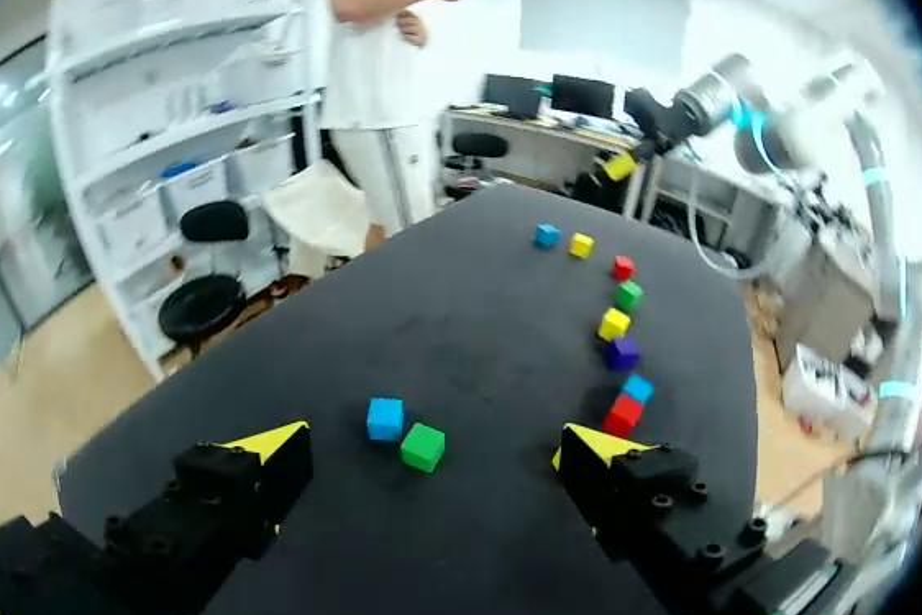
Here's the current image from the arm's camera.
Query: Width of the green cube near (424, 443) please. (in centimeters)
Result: approximately 3.5 cm
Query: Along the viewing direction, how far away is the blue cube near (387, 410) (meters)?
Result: approximately 0.312 m
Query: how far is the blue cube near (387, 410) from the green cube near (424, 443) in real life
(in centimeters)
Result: approximately 4.9 cm
